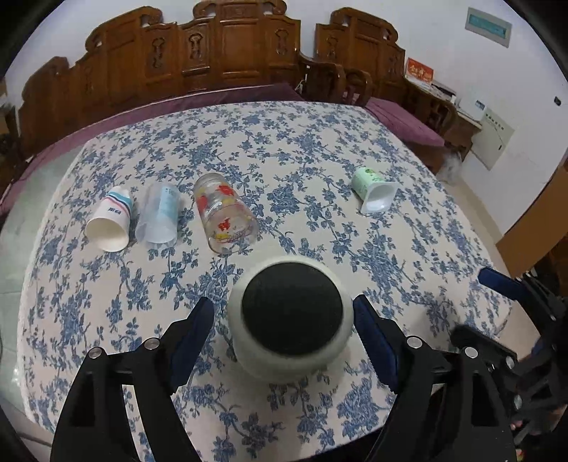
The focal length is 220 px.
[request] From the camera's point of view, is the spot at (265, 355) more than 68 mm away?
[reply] yes
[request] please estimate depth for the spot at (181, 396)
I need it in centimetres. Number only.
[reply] 17.0
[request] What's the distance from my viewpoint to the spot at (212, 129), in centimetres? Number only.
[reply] 46.1
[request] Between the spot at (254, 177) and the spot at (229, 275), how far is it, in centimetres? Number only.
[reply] 18.7
